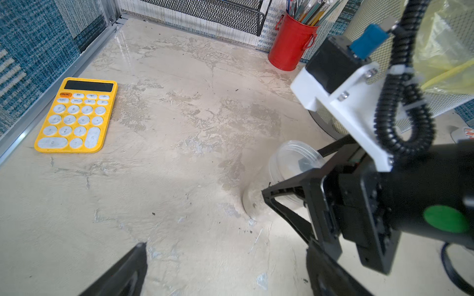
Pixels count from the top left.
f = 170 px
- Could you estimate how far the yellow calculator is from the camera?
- 256 mm
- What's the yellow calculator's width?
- 93 mm
